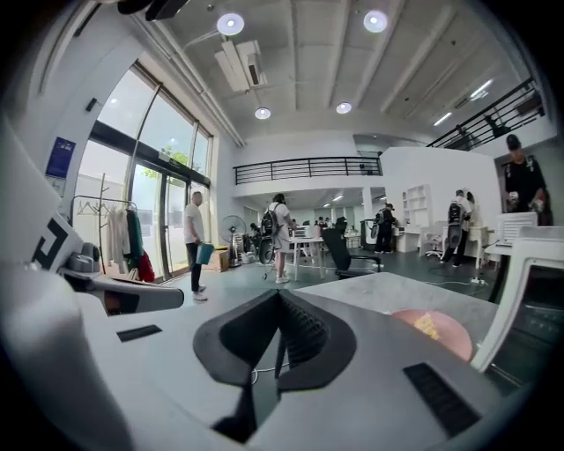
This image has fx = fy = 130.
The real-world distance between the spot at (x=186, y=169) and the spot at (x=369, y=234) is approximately 581 centimetres.
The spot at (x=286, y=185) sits 473 centimetres from the camera.
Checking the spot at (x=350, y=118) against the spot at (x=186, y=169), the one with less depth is the spot at (x=186, y=169).
